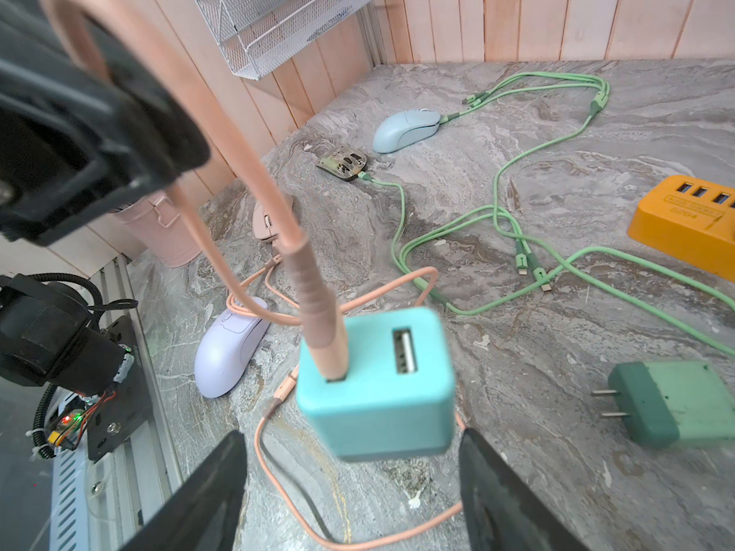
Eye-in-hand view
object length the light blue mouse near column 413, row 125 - 0.107 m
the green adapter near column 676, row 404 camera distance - 0.174 m
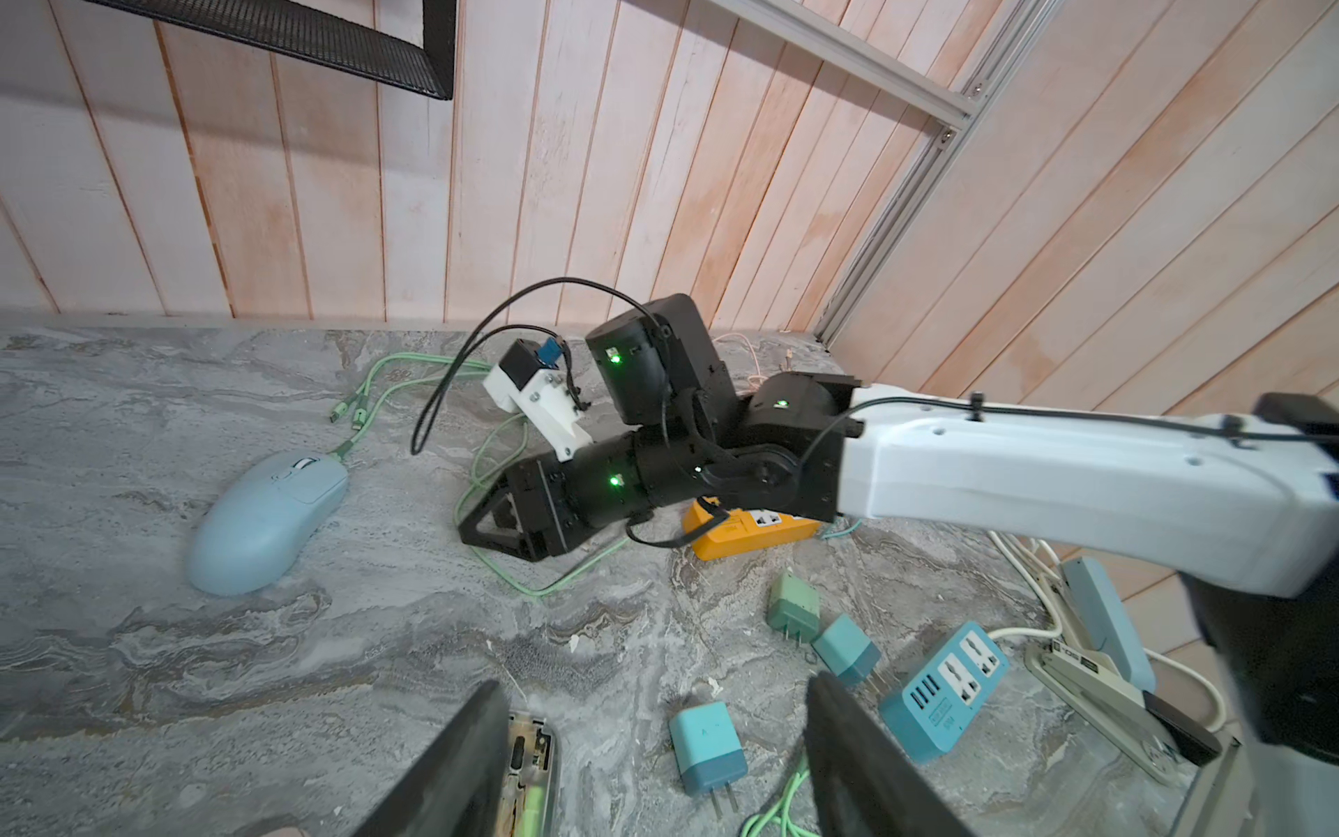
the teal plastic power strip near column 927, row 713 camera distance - 0.386 m
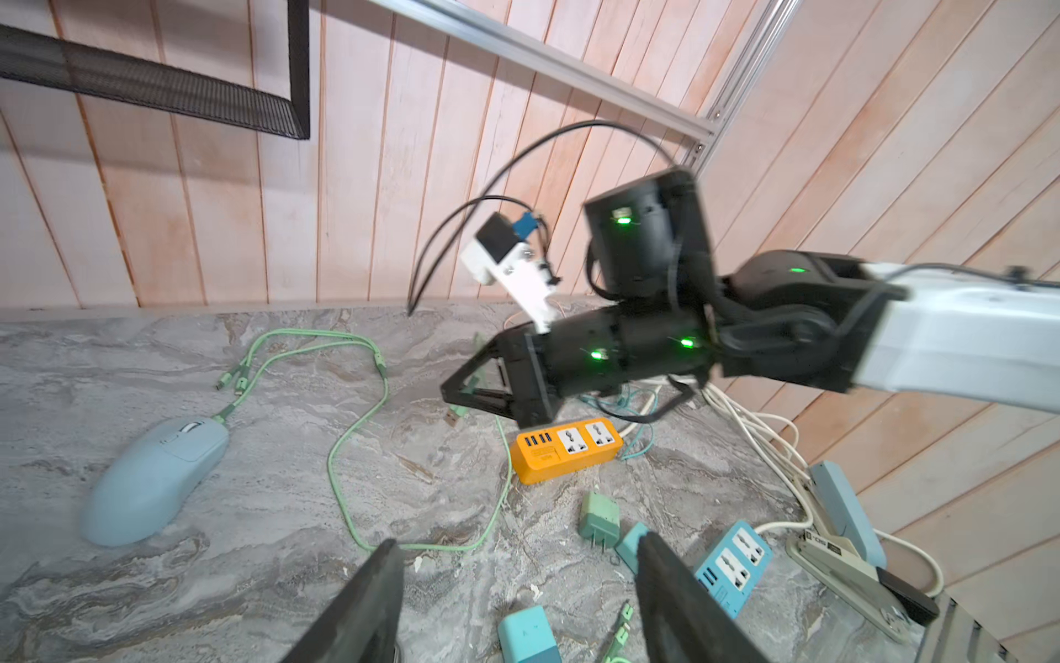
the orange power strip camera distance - 0.450 m
